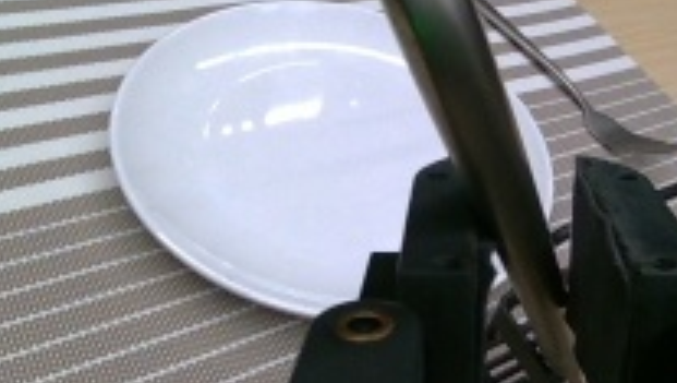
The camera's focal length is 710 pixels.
Q: What's the distance from my viewpoint to the fork at pixel <560, 86> (inches)? A rough figure will do. Just the number.
A: 16
Q: Estimate the camera's range to the white plate at pixel <266, 135>. Use inches. A rough figure will do. Just the number.
A: 14
Q: Which is farther out, the spot at <557, 139> or the spot at <619, 63>?
A: spot at <619, 63>
Q: How much distance separates the camera from the spot at <129, 8> (inches)? A rough figure will do. Just the number.
A: 16
